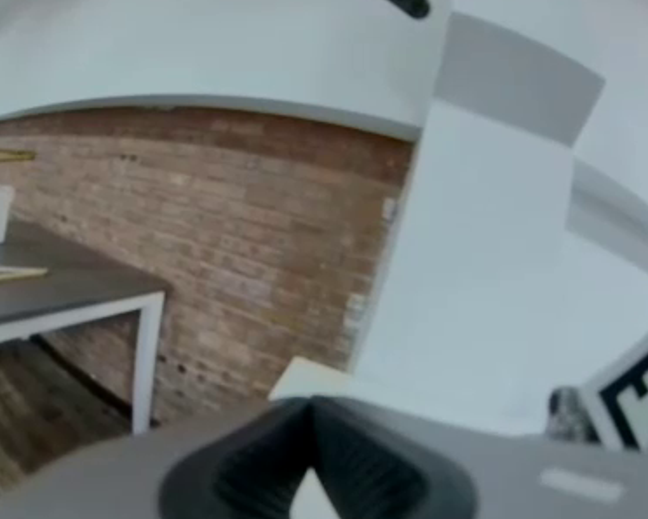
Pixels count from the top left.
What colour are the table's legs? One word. White
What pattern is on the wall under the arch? It has rows of reddish-brown bricks.
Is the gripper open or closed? The gripper looks closed or nearly closed, with its fingers meeting at the top.
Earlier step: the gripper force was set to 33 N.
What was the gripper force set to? The gripper force was set to 33 N.
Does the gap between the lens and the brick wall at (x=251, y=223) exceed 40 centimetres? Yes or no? Yes.
